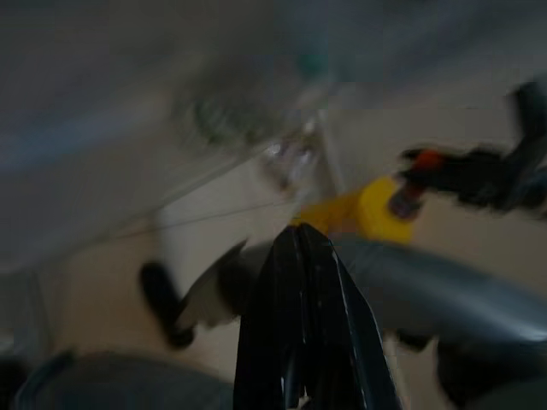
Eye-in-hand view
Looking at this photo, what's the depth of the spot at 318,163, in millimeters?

about 924 millimeters

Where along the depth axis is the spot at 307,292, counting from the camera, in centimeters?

about 7.7 centimeters

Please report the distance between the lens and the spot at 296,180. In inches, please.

about 37.1 inches

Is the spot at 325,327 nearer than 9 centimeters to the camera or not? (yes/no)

yes

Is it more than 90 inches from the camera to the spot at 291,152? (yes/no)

no

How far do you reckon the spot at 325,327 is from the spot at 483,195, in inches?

about 12.6 inches

